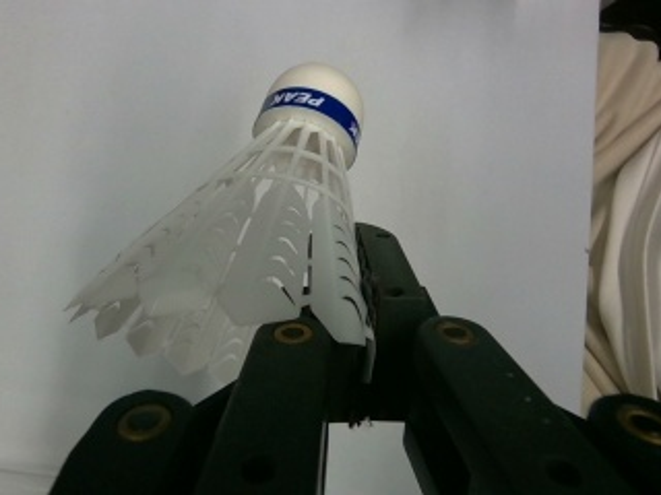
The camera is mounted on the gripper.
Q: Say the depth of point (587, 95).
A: Point (587, 95) sits 288 millimetres from the camera.
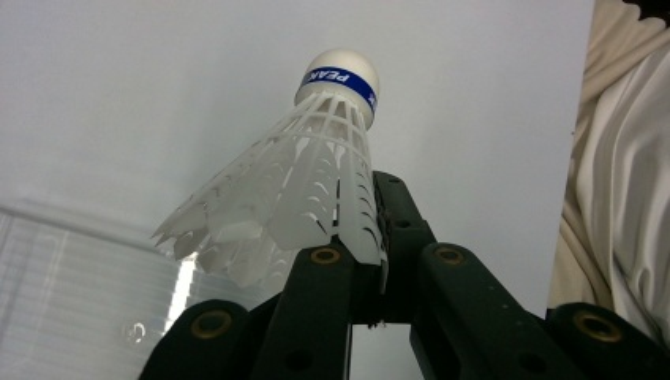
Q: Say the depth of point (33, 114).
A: Point (33, 114) sits 278 millimetres from the camera.
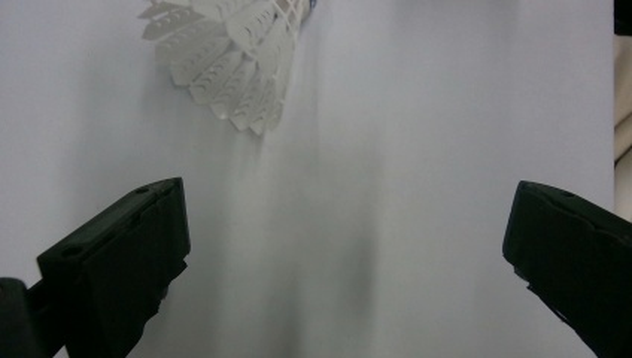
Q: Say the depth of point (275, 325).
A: Point (275, 325) sits 153 millimetres from the camera.
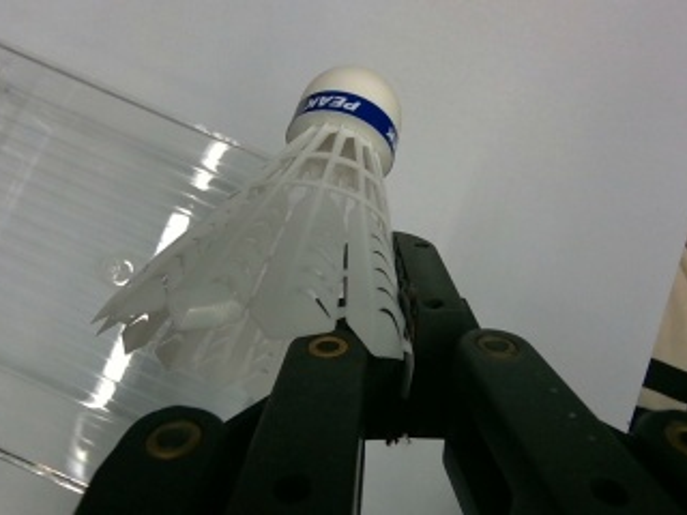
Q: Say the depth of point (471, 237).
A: Point (471, 237) sits 281 millimetres from the camera.
